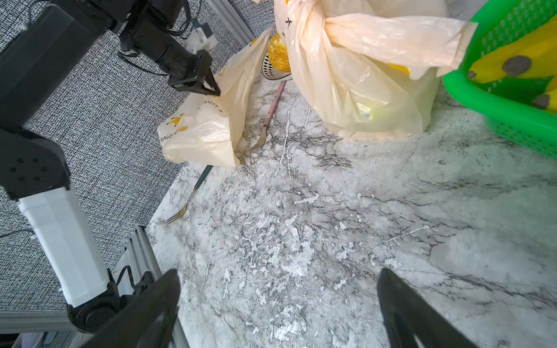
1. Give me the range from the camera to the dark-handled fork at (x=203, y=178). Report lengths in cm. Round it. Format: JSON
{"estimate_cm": 59}
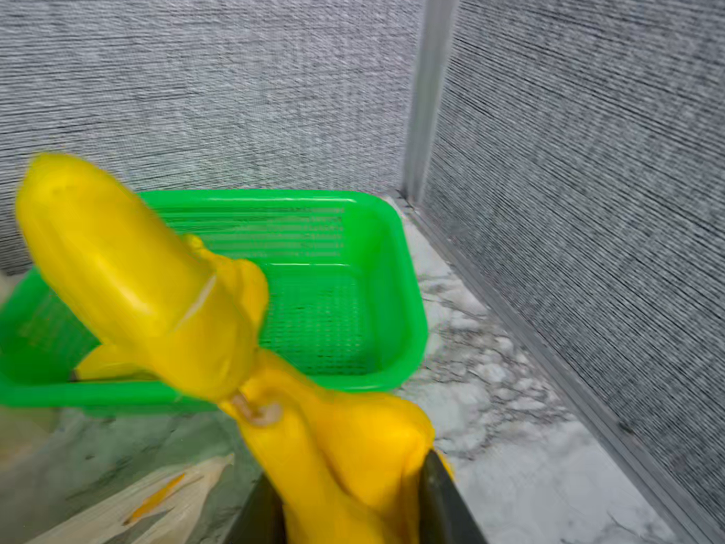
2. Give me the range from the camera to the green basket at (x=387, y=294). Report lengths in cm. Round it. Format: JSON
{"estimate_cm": 41}
